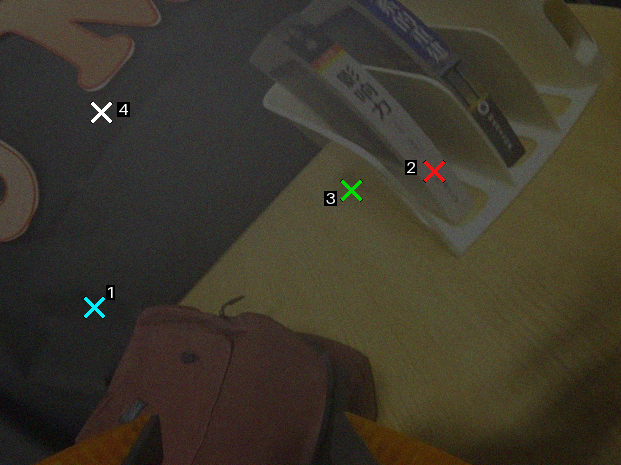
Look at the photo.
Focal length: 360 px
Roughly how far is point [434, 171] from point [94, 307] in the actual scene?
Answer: 77.0 centimetres.
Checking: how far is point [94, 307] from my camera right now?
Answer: 70.0 centimetres.
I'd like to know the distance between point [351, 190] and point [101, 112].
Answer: 42.7 centimetres.
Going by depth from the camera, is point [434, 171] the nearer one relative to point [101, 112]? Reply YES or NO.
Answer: YES.
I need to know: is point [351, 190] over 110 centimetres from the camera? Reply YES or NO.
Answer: NO.
